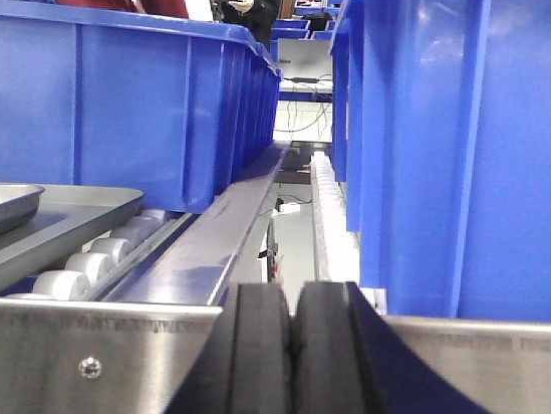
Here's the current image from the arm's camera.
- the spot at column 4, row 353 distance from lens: 18 cm
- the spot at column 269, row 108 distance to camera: 82 cm
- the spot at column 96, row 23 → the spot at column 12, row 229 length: 19 cm
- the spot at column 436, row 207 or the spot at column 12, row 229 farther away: the spot at column 12, row 229
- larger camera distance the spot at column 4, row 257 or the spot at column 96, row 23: the spot at column 96, row 23
